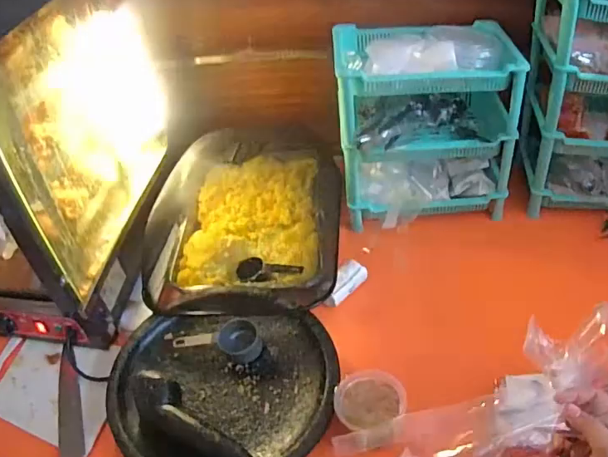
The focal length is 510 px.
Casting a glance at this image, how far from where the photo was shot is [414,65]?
764mm

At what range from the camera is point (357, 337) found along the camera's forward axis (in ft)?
2.816

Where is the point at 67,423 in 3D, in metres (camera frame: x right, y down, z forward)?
(-0.390, 0.303, 0.717)

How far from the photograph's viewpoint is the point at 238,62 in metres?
1.032

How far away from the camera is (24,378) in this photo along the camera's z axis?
0.791 m

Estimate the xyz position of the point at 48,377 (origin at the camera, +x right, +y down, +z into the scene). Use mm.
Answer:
(-451, 250, 784)

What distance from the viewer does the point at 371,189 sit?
93.4 centimetres

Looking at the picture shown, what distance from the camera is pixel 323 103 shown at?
42.81 inches

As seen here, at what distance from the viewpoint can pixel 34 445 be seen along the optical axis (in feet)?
2.251

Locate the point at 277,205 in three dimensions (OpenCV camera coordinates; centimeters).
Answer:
(-5.0, -4.5, 98.9)

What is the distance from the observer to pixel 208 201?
102.7 centimetres

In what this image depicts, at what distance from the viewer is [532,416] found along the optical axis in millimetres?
582
